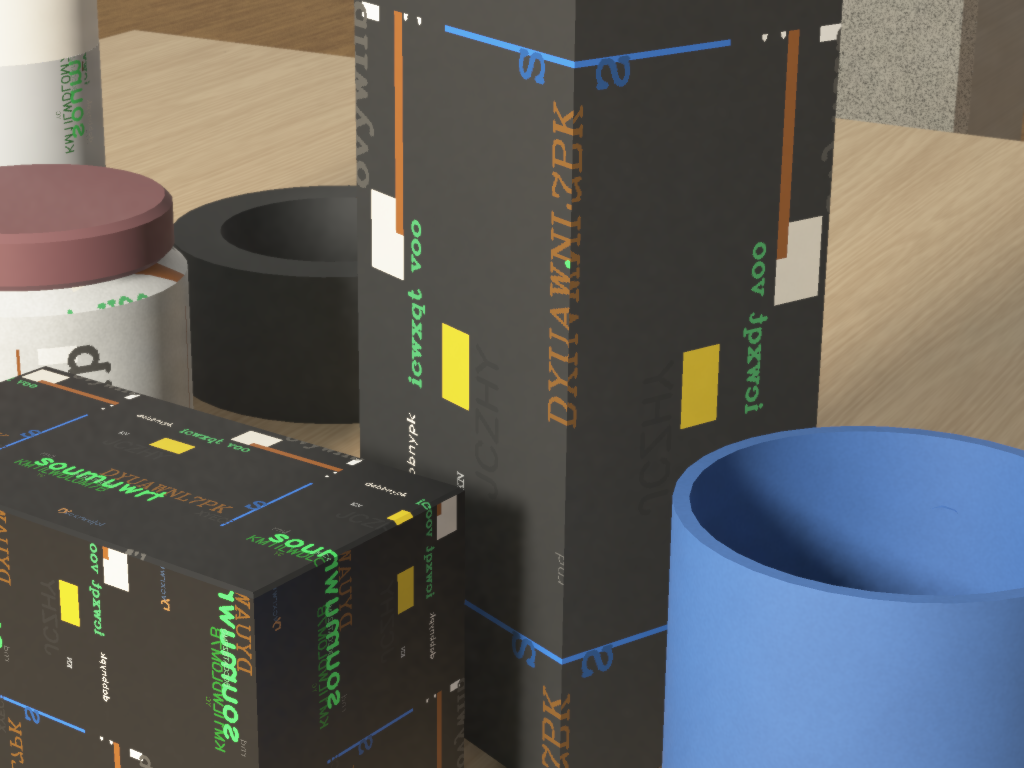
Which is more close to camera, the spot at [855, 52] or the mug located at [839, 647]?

the mug located at [839, 647]

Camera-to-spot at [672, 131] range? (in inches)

17.7 inches

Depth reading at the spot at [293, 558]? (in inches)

16.5 inches

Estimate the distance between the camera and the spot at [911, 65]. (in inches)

96.3 inches

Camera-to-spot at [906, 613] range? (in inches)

14.4 inches

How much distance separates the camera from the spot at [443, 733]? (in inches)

18.3 inches

